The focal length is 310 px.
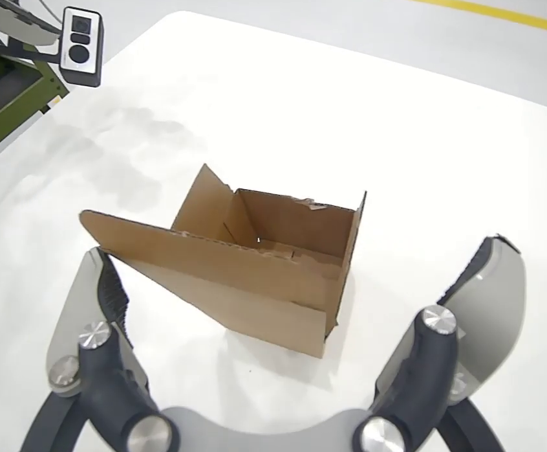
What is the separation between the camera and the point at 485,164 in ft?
0.925

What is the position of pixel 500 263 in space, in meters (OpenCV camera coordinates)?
(0.059, 0.010, 0.078)

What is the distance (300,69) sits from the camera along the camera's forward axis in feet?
1.281

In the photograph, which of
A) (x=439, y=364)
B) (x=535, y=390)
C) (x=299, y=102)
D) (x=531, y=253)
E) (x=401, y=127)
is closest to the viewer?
(x=439, y=364)

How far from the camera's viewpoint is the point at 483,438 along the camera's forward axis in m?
0.073

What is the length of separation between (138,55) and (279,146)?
309mm

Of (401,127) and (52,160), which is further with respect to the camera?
(52,160)

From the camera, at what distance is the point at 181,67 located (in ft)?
1.430

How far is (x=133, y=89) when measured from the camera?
0.430 m

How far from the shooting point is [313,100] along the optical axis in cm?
36.0

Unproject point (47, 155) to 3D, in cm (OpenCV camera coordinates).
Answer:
(-29.3, -8.9, 39.2)

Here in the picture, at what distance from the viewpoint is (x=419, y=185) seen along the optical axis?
0.284m

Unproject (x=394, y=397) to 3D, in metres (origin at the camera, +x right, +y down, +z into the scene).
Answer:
(0.025, 0.036, 0.062)

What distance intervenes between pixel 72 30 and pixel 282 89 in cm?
22.2

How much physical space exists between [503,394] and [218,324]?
0.700 ft

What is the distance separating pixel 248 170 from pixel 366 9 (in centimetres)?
180.0

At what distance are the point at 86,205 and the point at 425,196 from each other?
0.351m

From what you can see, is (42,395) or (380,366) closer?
(380,366)

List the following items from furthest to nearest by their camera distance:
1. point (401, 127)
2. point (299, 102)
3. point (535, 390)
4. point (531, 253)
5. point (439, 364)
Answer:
point (299, 102), point (401, 127), point (531, 253), point (535, 390), point (439, 364)

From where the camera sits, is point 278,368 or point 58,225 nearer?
point 278,368

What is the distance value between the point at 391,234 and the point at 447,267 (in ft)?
0.167

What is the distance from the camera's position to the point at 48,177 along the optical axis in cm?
37.2

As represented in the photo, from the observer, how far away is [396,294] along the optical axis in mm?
241
